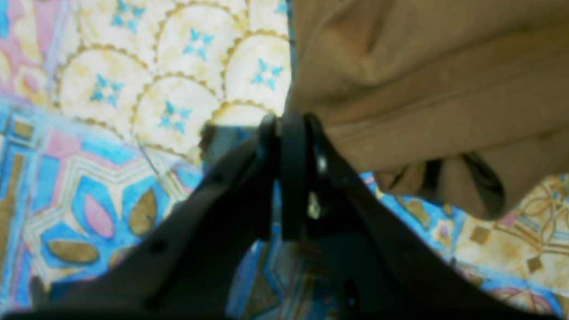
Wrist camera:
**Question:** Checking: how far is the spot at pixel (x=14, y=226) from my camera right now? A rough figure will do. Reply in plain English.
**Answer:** The depth is 5 inches.

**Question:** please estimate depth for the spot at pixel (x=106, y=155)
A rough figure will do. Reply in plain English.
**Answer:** I'd say 5 inches.

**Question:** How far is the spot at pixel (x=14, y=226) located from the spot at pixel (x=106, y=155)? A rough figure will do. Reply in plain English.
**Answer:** The distance is about 2 inches.

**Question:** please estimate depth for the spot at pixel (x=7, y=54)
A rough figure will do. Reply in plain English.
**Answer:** Depth: 4 inches.

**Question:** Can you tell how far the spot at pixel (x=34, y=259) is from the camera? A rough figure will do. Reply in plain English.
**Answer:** Depth: 5 inches.

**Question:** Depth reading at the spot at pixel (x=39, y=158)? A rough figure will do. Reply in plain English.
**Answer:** About 4 inches from the camera.

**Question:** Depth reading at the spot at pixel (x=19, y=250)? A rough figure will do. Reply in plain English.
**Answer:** Looks like 5 inches.

